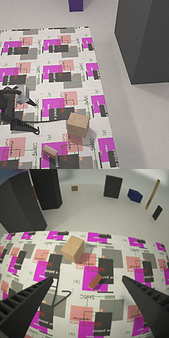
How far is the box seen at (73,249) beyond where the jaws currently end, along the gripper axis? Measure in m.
0.207 m

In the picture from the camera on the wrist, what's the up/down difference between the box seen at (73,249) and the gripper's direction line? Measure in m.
0.020 m up

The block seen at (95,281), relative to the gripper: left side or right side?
right

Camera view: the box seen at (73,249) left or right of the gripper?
left

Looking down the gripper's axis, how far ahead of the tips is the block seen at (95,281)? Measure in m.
0.173 m

